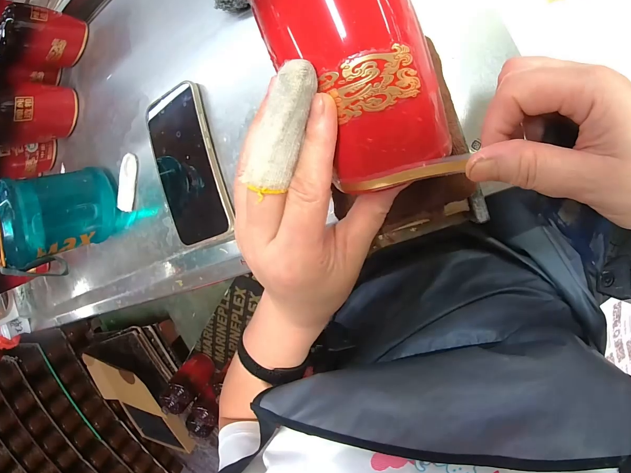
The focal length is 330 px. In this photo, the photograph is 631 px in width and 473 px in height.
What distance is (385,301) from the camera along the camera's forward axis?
0.328 metres

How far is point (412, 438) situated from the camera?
16.4 centimetres

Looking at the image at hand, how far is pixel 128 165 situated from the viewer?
1.080ft

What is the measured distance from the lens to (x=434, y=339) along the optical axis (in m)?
0.275

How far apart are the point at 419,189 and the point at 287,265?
0.108 metres

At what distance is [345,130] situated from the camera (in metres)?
0.149

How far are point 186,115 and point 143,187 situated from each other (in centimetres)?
10.8

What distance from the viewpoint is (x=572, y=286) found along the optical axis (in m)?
0.259

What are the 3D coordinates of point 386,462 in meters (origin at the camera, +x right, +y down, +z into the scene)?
(0.038, 0.149, 0.170)

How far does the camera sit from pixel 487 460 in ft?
0.417

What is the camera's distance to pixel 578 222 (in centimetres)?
11.7

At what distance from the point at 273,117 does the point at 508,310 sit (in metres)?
0.258

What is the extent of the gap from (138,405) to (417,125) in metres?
1.448

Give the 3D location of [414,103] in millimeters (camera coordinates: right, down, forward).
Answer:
(45, -63, 138)

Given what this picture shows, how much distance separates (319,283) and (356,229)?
3.8 cm

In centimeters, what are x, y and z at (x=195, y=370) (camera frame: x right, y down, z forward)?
(-34.3, 36.8, 80.1)

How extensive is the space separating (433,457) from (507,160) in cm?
16.8

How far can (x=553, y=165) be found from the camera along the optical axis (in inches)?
4.11
